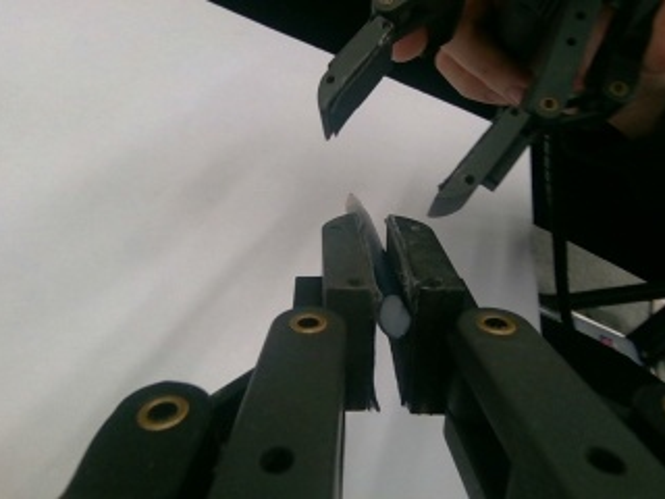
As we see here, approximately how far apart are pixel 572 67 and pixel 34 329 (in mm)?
220

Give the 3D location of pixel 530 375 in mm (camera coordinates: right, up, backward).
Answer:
(27, -17, -62)

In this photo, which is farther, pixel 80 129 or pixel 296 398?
pixel 80 129

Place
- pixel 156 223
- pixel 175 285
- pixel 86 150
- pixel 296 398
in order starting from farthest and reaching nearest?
1. pixel 86 150
2. pixel 156 223
3. pixel 175 285
4. pixel 296 398

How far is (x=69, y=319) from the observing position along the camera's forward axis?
0.184 meters

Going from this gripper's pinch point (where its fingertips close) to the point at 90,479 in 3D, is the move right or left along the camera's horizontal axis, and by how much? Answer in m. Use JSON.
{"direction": "left", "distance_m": 0.035}

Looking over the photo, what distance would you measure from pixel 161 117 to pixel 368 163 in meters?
0.152

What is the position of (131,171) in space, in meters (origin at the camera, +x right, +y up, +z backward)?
(-0.116, 0.045, -0.260)

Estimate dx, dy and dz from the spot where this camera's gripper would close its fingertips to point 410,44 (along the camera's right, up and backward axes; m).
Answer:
(0.022, 0.084, -0.069)

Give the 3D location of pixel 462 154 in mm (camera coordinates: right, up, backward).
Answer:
(116, 84, -403)

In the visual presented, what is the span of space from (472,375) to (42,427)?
0.503 ft

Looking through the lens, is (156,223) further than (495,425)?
Yes

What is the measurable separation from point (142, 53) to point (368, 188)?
0.716 feet

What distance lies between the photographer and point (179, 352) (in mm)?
189

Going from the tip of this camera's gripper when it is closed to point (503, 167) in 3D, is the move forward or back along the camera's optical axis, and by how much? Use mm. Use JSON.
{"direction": "forward", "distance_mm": 42}

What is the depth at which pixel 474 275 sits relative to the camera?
0.944 feet

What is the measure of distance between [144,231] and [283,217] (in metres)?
0.080

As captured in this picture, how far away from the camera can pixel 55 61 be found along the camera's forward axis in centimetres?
31.7

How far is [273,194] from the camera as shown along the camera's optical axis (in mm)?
285

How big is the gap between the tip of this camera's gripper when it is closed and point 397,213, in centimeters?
20.4

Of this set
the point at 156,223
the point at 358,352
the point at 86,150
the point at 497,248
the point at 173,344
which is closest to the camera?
the point at 358,352

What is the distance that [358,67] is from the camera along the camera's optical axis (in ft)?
0.534

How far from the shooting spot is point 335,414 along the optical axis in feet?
0.183

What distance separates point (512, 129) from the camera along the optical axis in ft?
0.495

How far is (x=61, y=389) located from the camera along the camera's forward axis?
0.536 ft

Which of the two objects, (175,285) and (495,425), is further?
(175,285)

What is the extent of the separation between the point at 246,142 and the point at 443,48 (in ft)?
0.509
